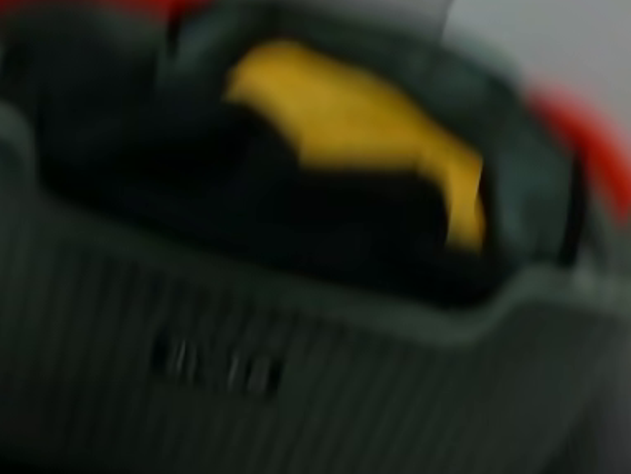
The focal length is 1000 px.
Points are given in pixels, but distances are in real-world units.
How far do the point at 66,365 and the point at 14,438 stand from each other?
6.0 cm

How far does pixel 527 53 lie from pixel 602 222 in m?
0.154

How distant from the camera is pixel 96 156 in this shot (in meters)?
0.421

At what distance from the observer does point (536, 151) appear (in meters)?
0.597

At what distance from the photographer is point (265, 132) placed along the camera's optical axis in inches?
19.29

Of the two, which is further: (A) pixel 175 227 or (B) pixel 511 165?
(B) pixel 511 165

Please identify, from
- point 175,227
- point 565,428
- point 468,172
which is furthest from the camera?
point 468,172

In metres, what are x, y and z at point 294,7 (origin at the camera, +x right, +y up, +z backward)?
(-0.013, 0.143, -0.616)

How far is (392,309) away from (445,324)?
0.94 inches

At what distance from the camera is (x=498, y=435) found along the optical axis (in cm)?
47.2

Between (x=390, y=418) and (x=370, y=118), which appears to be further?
(x=370, y=118)

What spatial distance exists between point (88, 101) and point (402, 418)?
205 millimetres

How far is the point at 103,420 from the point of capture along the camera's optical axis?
474mm

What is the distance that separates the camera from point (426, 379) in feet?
1.457

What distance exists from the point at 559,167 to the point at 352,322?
22.5cm

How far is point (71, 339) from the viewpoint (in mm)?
446

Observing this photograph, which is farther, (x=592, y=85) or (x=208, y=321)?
(x=592, y=85)

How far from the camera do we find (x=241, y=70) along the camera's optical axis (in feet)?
1.986

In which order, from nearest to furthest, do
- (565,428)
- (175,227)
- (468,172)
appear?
1. (175,227)
2. (565,428)
3. (468,172)

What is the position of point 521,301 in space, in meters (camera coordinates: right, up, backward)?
(0.085, -0.027, -0.414)

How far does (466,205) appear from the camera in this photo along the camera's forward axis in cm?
55.9

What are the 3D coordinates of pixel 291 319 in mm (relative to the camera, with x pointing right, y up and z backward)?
(-10, -35, -424)

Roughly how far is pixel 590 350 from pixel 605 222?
14.0 centimetres
